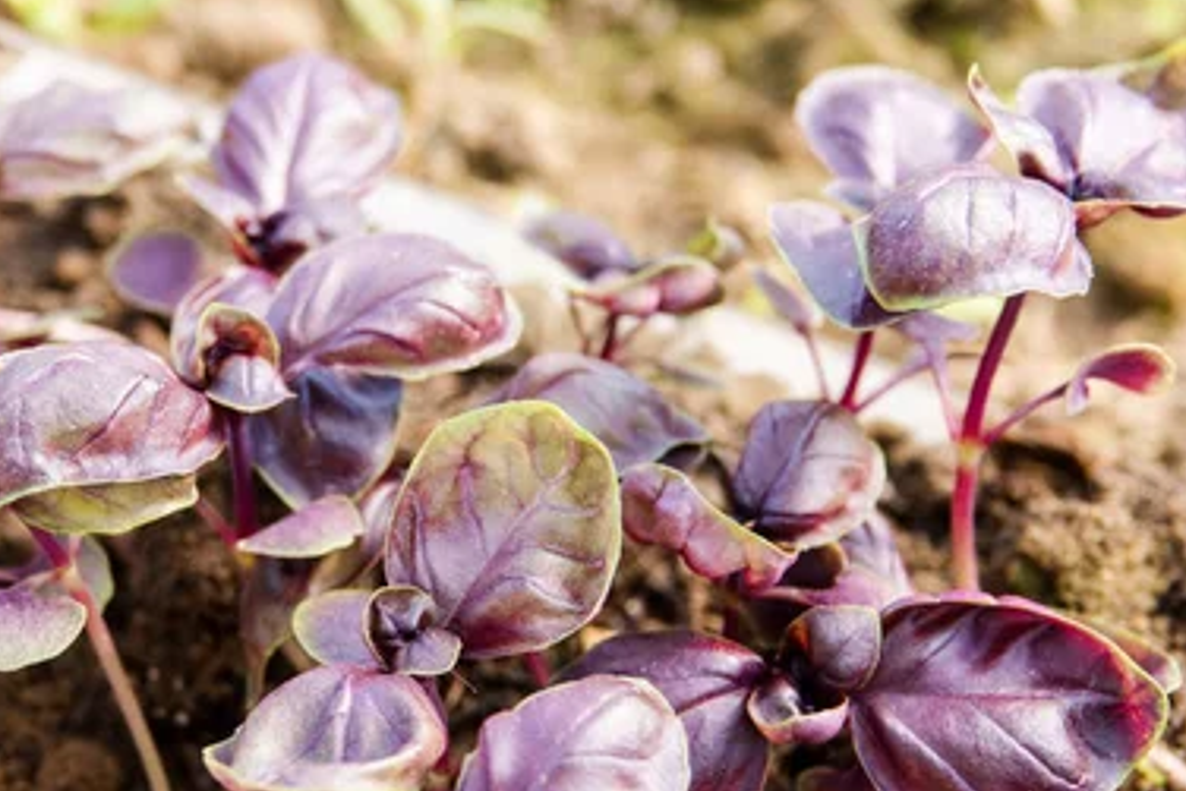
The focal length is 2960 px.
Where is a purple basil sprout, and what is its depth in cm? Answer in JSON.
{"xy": [906, 720], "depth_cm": 32.1}
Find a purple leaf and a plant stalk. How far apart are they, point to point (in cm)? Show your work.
Purple leaf: pixel (998, 720), depth ≈ 31.6 cm
Plant stalk: pixel (124, 701), depth ≈ 35.5 cm
Difference across the image ≈ 9.7 cm
Depth difference = 35.5 − 31.6 = 3.9 cm
Straight-line distance = √(difference across the image² + depth difference²) = √(9.7² + 3.9²) = 10.5 cm
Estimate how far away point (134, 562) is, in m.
0.393
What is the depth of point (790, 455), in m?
0.338
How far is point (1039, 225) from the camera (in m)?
0.311
